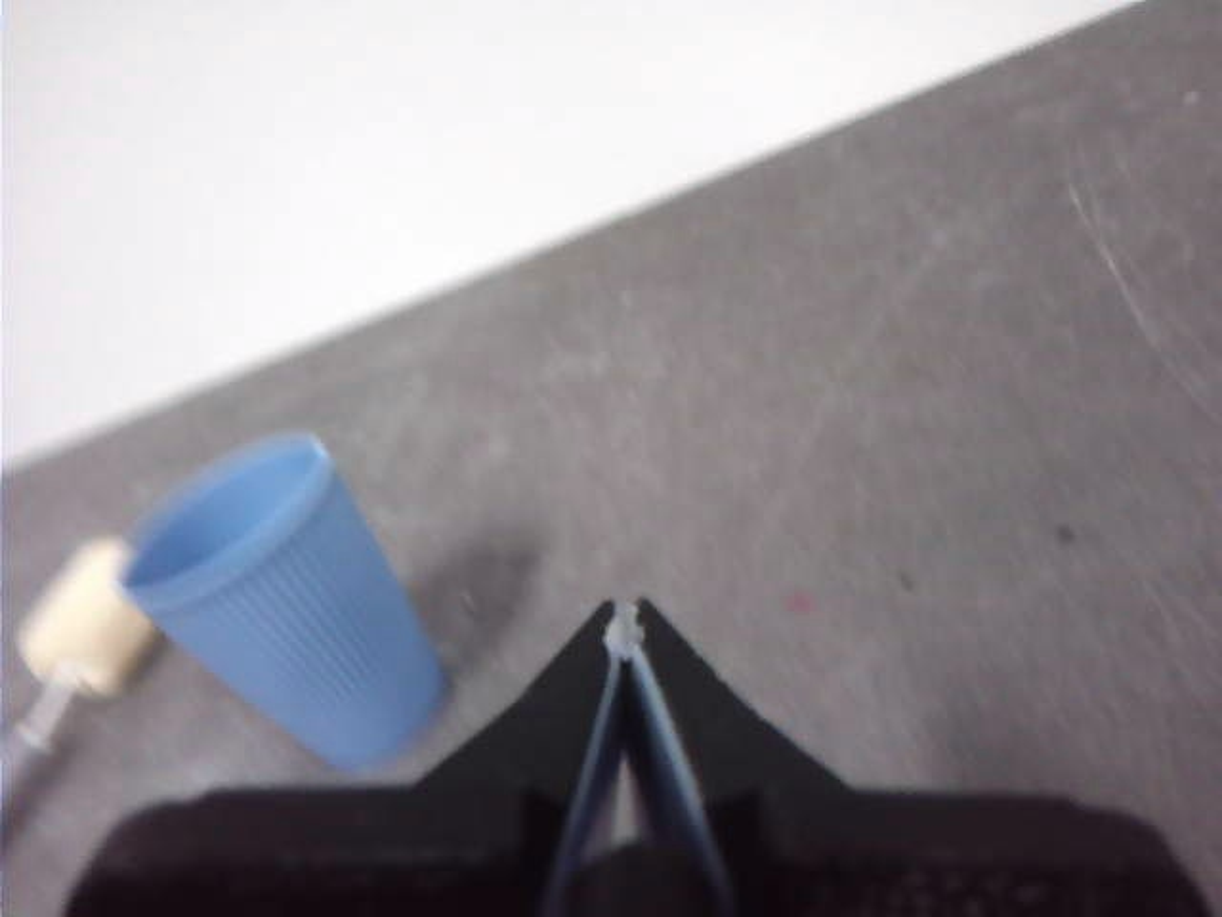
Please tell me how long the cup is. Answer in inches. 5.0 inches
